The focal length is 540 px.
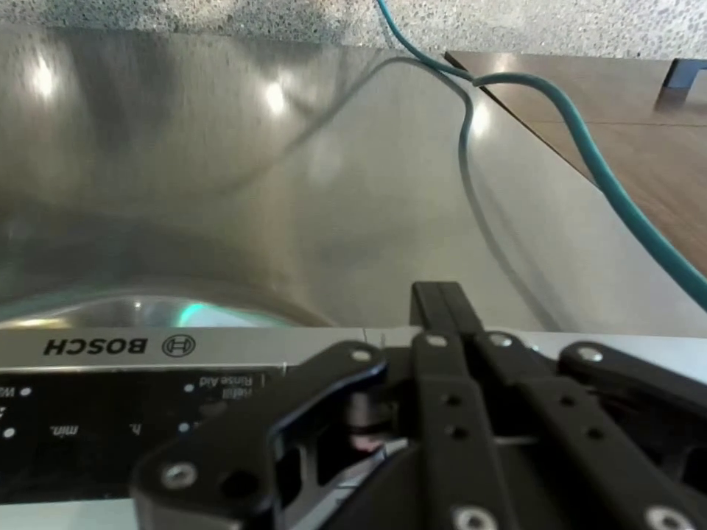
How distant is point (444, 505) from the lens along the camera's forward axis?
0.07m

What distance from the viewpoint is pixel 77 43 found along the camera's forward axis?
25.44 inches

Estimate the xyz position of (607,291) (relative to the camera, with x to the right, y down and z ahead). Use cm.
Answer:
(13.6, 1.4, 29.4)

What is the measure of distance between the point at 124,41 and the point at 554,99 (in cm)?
56.6

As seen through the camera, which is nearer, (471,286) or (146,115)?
(471,286)

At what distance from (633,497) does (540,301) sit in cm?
21.6

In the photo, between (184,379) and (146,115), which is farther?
(146,115)

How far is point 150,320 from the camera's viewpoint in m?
0.23

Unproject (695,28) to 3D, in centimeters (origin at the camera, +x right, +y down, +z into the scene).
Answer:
(54.9, -38.1, 89.1)

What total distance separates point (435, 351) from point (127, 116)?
1.355ft

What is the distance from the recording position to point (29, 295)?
0.783ft

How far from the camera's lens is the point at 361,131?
0.47m

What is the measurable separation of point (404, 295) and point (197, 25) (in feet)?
2.21

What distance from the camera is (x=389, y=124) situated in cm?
49.1

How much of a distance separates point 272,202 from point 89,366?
0.18m

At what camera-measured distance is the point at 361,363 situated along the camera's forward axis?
0.12 m

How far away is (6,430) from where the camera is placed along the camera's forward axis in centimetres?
16.2

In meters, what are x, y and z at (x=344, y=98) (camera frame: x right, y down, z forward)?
(-0.010, -0.170, 0.551)

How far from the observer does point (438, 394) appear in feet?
0.33

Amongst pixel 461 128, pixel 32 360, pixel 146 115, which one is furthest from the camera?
pixel 461 128

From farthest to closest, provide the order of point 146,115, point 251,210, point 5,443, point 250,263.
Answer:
point 146,115 > point 251,210 > point 250,263 > point 5,443

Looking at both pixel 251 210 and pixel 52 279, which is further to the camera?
pixel 251 210

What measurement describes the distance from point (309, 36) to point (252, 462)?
2.666 feet
